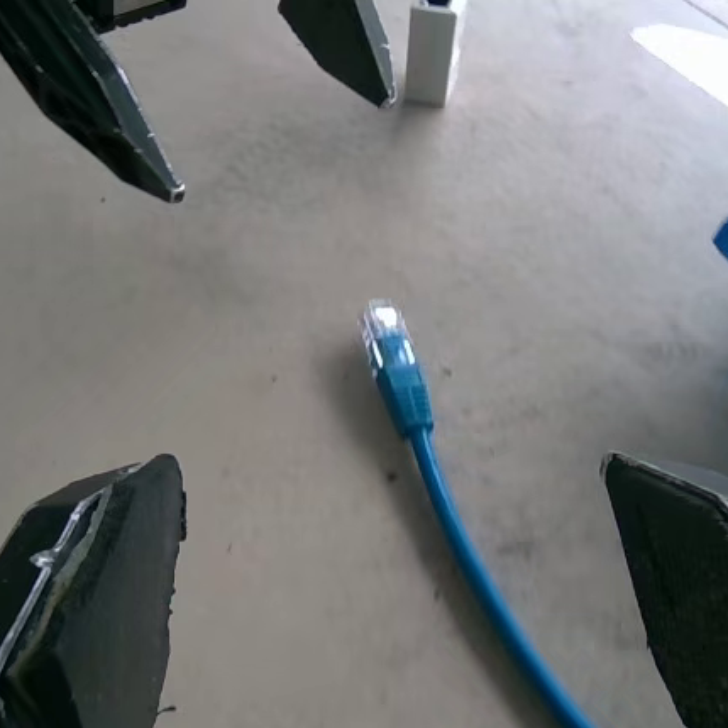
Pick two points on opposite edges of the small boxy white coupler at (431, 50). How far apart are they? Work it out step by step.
Physical size ≈ 1.9 cm
Edges: (408, 48), (459, 54)
Apparent size = √((459 - 408)² + (54 - 48)²) = 51 px
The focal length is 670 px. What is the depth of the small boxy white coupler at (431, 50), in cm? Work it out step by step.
Depth = focal length · physical size / apparent size = 670 · 1.9 / 51 = 25.0 cm
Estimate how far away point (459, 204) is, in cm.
23.1
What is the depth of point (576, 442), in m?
0.178
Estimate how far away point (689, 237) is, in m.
0.219
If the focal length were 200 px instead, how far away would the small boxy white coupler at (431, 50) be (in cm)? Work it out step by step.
Depth = focal length · physical size / apparent size = 200 · 1.9 / 51 = 7.5 cm
